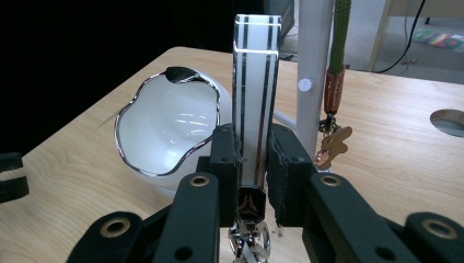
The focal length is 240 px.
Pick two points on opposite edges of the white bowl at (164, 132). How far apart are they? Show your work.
True size ~ 12.5 cm
Edge pixels: (135, 169), (210, 76)
Size in the image = sqrt((210 - 135)**2 + (169 - 76)**2) = 119 px
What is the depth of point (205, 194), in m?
0.065
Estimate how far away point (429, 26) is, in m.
1.630
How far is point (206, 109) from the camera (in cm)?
29.0
